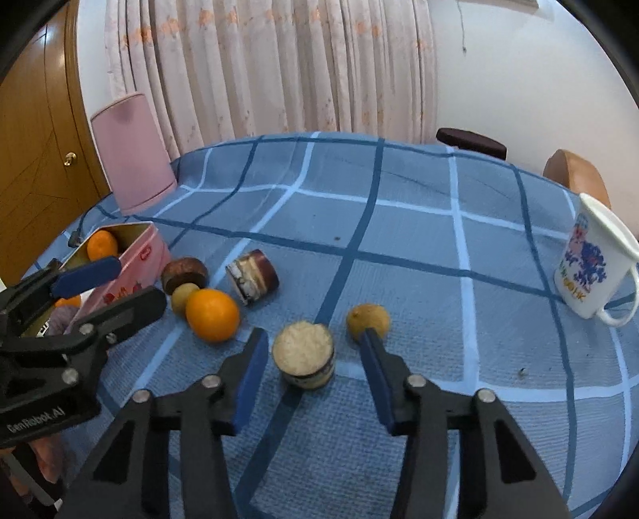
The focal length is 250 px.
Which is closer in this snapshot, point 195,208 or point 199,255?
point 199,255

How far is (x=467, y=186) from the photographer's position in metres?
0.253

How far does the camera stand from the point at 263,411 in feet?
0.405

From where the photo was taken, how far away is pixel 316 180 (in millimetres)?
318

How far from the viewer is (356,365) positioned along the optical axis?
0.458ft

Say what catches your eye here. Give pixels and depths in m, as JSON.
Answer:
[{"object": "pale-topped jar", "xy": [304, 354], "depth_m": 0.119}]

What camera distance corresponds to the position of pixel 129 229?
0.763 ft

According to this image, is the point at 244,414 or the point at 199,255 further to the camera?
the point at 199,255

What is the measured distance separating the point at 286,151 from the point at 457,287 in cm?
31.0

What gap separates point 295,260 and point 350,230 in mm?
66

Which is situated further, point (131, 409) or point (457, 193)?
point (457, 193)

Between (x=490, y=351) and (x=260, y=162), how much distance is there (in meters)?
0.385

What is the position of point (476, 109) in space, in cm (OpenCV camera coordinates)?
(152.0, -151.9, 149.1)

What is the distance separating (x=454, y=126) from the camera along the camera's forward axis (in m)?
1.755

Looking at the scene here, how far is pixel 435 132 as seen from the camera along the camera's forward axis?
1.893 m

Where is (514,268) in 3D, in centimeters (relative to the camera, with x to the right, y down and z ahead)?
(19.8, -0.5, 17.8)

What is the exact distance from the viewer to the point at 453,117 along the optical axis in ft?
5.605

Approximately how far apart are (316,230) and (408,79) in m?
2.069
